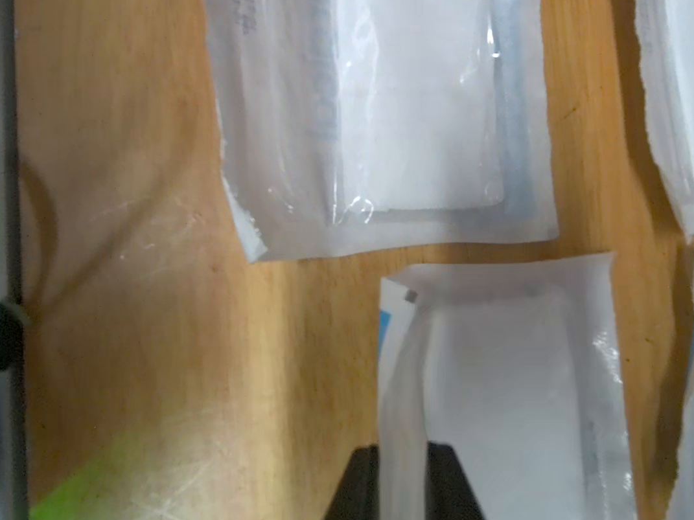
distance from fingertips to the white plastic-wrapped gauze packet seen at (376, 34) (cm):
11.3
